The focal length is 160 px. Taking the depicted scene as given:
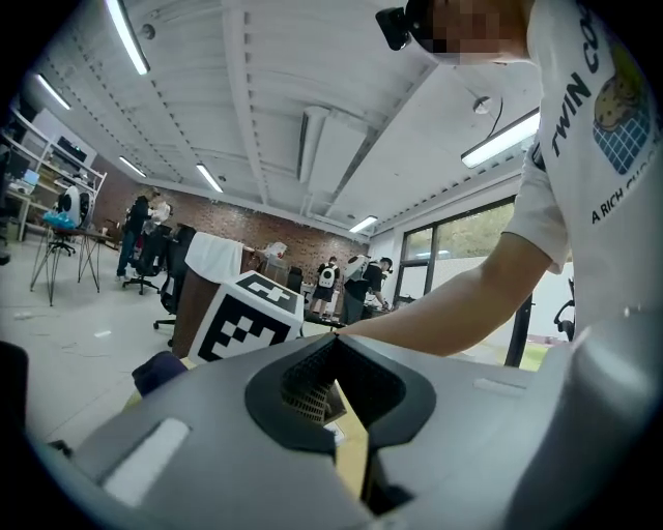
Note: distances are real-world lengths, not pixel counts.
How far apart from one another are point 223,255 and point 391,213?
143.78 inches

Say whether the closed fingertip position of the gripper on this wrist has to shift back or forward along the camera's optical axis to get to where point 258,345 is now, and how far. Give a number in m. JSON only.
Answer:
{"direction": "back", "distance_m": 0.021}

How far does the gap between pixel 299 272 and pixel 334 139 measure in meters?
2.884

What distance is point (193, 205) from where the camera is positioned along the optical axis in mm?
3541

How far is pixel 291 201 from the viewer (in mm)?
4065

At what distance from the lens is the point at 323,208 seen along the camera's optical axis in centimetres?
404.8

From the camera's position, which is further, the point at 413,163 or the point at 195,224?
the point at 195,224

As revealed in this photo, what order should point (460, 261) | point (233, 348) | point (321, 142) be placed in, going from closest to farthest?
point (233, 348) < point (321, 142) < point (460, 261)

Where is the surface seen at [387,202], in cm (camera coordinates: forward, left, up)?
(316.8, -117.3, 125.0)

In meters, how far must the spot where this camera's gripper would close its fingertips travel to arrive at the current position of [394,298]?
3.871

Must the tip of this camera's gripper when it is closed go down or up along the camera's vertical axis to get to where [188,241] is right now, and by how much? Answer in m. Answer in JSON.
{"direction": "up", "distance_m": 0.208}

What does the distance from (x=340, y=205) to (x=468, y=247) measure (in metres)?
2.900

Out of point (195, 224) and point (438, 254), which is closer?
point (438, 254)

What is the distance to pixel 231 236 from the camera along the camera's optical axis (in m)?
3.818

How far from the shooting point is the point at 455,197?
2109mm

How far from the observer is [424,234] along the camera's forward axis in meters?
3.203

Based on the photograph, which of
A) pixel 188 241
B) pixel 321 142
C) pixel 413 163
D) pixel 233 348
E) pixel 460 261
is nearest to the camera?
pixel 233 348

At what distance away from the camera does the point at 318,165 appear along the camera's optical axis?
6.961ft

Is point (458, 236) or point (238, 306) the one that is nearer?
point (238, 306)

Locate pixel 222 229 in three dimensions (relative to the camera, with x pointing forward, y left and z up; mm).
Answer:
(3761, 3084, 855)

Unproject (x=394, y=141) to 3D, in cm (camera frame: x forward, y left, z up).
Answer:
(170.2, -80.1, 157.7)

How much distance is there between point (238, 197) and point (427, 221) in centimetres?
495.5

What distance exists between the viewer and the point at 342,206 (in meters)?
3.798

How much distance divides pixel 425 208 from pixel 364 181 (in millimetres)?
1317

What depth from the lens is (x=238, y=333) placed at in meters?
0.087

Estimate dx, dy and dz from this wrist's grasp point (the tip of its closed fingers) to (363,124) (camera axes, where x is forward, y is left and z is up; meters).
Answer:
(1.360, -0.335, 1.634)

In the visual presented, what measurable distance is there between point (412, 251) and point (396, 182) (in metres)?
1.699
